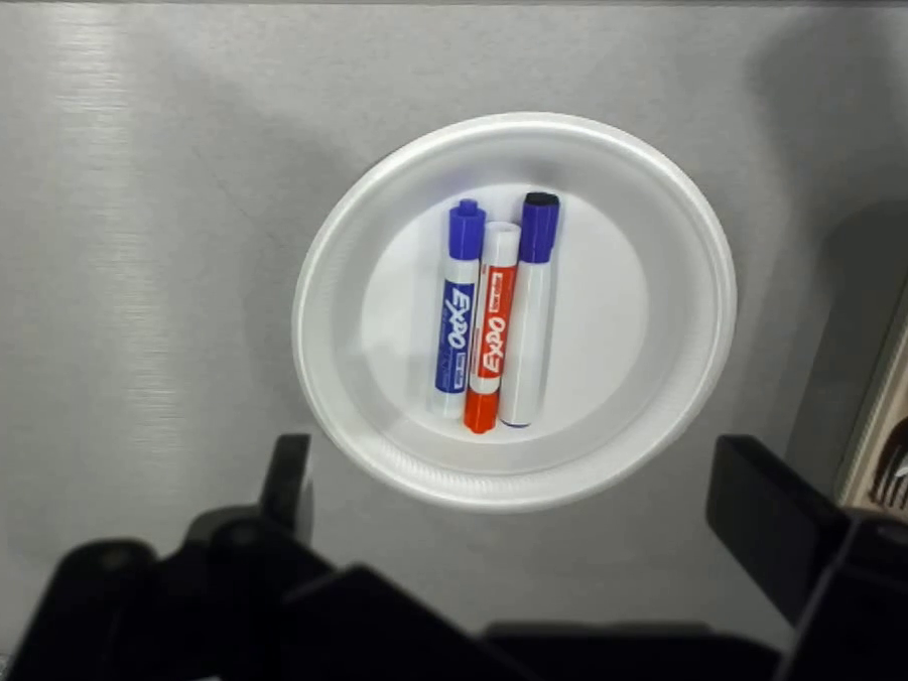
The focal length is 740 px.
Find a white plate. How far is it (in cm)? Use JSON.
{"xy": [603, 323], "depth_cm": 40.2}
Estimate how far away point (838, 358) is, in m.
0.412
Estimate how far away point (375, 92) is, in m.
0.351
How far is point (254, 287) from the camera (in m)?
0.400
